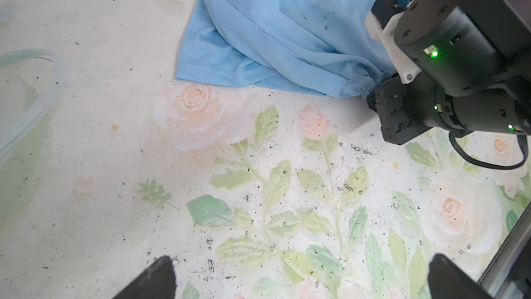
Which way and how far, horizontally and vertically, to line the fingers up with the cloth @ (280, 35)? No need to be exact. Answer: left by 3 centimeters, up by 3 centimeters
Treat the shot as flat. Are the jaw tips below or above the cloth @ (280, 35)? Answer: below
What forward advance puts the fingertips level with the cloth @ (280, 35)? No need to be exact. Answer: about 32 centimeters
